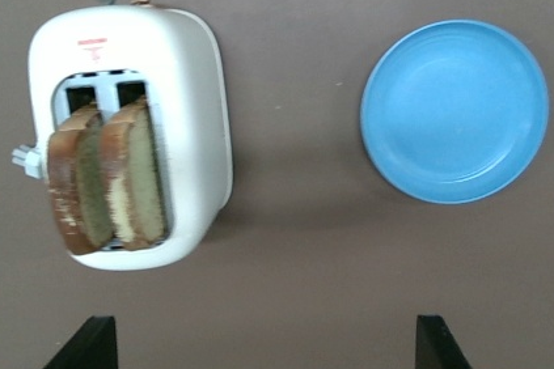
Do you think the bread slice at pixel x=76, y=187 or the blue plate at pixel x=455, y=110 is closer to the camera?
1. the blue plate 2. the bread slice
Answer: 2
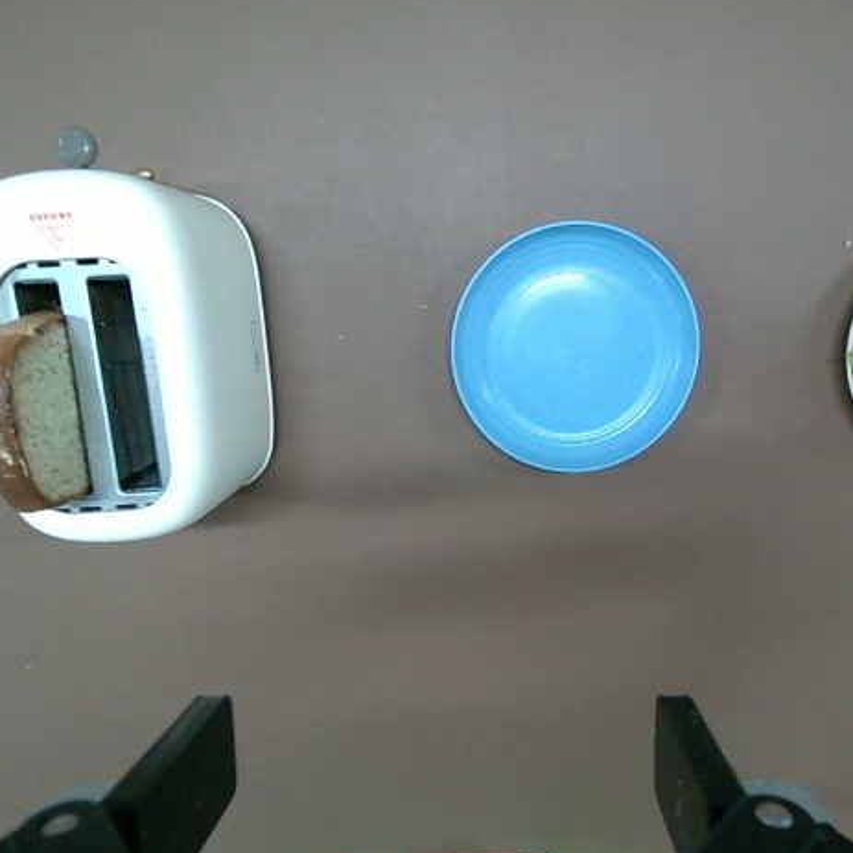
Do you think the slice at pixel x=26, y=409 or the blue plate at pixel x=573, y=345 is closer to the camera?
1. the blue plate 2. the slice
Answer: 2
